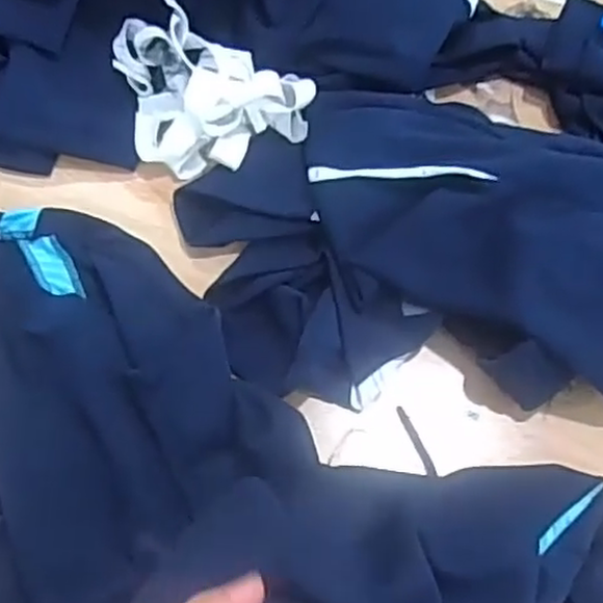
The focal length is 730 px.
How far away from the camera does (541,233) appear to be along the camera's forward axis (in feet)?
1.600

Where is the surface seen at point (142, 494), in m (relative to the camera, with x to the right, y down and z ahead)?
(-0.101, 0.123, 0.446)

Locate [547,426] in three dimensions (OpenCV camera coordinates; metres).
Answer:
(0.168, 0.089, 0.517)

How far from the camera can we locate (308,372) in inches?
19.88

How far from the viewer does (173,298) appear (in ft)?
1.691

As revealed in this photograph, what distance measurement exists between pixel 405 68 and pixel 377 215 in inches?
5.01

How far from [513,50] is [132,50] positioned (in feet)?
0.976

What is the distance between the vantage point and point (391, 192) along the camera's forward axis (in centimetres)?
52.4

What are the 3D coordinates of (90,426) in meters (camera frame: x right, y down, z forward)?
(-0.139, 0.083, 0.463)

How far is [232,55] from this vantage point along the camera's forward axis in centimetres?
55.7

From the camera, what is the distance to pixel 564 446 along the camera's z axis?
51.2cm

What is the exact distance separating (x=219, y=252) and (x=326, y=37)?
182 mm

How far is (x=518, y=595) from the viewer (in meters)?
0.413

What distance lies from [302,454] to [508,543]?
0.134m

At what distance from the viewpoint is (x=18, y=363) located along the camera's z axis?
1.591ft

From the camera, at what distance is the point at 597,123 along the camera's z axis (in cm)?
59.6
